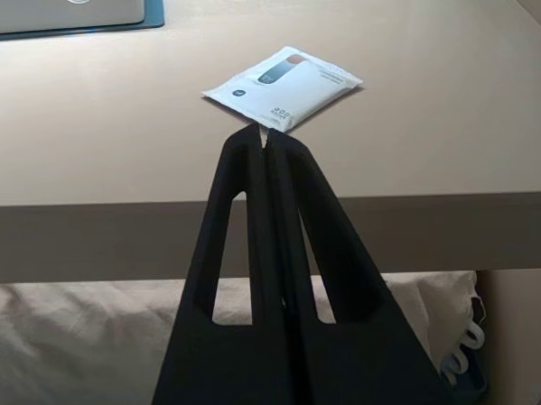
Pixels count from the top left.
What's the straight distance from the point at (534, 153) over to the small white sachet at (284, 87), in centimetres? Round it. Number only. 22
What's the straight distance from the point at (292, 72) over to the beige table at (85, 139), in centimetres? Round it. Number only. 21
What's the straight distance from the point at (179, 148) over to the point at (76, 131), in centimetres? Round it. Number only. 10
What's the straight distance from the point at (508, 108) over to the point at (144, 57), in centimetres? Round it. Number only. 36
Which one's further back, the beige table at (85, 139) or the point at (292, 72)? point at (292, 72)
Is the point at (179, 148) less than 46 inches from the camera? Yes
